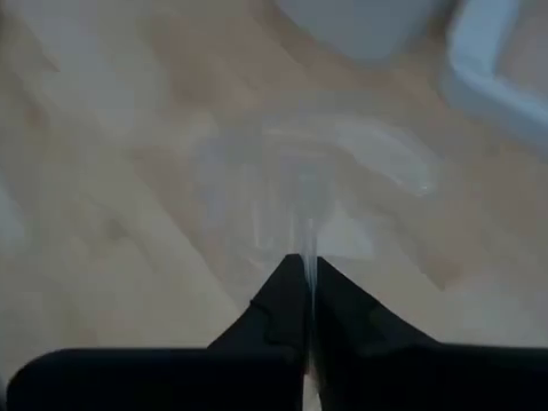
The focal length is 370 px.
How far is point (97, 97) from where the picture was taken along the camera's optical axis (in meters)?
0.366

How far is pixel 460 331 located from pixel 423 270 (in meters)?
0.048

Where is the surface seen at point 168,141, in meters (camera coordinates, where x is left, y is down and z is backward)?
(0.097, -0.059, -0.341)

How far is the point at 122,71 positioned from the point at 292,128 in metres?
0.185

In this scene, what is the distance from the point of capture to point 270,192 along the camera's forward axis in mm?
311

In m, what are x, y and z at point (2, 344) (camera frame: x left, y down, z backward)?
(0.270, 0.138, -0.359)

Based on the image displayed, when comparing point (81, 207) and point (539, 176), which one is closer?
point (539, 176)

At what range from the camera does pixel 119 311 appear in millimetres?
332

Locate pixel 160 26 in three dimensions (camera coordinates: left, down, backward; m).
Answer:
(0.110, -0.173, -0.358)

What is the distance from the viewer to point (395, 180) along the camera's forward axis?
11.35 inches

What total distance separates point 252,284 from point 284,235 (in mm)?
48

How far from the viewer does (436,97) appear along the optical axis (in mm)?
288

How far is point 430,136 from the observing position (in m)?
0.286

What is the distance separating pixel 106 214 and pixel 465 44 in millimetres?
323

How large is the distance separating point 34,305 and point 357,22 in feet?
1.295

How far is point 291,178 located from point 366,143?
0.216ft

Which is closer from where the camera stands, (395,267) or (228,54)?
(395,267)

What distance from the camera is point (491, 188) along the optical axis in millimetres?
271

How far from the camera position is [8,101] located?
1.295 ft

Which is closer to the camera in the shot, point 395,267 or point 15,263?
point 395,267

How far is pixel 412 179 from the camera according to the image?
0.285m
